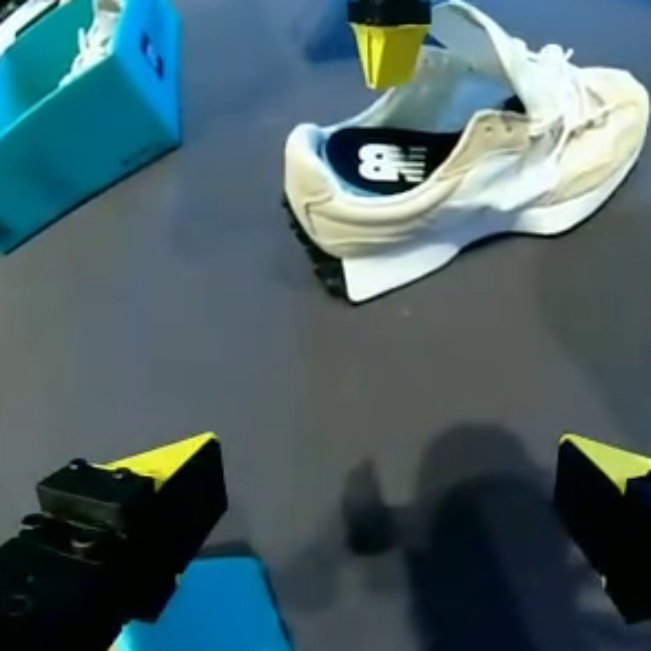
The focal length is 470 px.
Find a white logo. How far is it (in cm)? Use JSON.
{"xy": [384, 160], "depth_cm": 28.7}
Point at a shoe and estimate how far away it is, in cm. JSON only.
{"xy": [508, 138], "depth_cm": 25.5}
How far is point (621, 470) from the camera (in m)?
0.081
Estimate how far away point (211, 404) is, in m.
0.314
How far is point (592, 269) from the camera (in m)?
0.310
